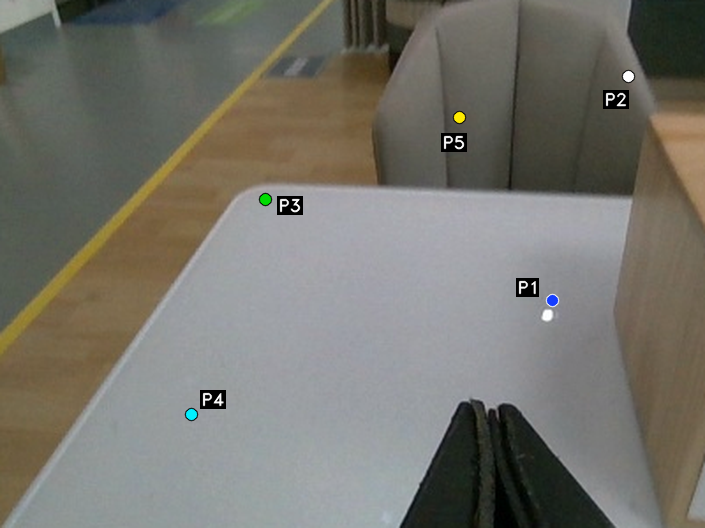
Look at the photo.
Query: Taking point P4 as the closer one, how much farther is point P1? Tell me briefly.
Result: 10.8 cm farther.
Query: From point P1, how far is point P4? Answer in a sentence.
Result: It's about 38.1 cm.
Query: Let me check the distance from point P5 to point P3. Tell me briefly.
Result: 40.0 cm or so.
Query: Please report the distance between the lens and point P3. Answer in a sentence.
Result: That's 99.2 cm.
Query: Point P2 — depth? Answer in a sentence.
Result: I'd say 112.7 cm.
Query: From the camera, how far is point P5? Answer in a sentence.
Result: Point P5 sits about 119.8 cm away.
